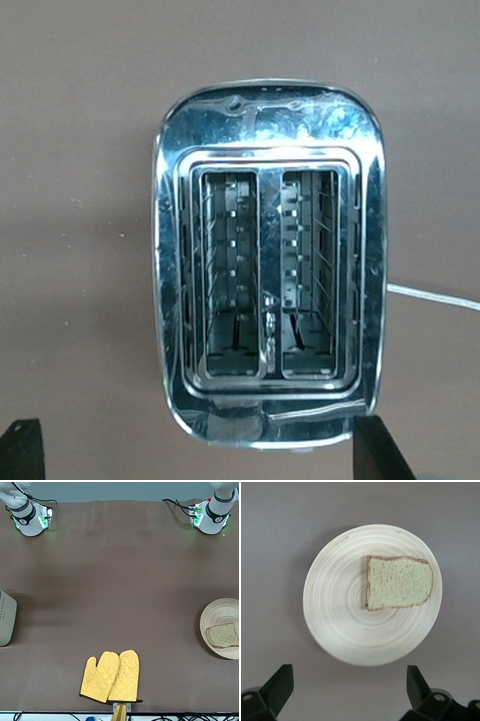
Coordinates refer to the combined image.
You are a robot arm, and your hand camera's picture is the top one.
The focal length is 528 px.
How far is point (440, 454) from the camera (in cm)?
55.0
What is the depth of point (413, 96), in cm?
50.1
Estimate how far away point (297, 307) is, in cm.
45.4
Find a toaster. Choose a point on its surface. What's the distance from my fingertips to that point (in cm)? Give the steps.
Where the fingertips would meet: pixel (198, 426), depth ≈ 16.4 cm
Toaster: pixel (272, 274), depth ≈ 34.2 cm
Forward = object depth − fingertip depth = 34.2 − 16.4 = 17.8 cm
Right of the fingertips ≈ 3.6 cm
Down from the fingertips ≈ -3.4 cm
Total distance = √(forward² + right² + down²) = √(17.8² + 3.6² + (-3.4)²) = 18.5 cm
